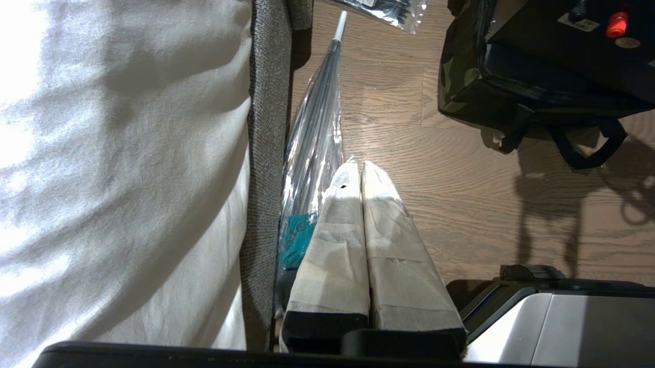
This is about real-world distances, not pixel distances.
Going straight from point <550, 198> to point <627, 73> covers 259 mm.
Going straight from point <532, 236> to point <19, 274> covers 738 mm.
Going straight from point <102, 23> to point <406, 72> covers 624 mm.
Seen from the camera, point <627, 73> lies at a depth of 465 mm.
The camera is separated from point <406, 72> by 680 mm.
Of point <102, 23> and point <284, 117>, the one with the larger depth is point <284, 117>.
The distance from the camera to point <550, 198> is 649 mm.
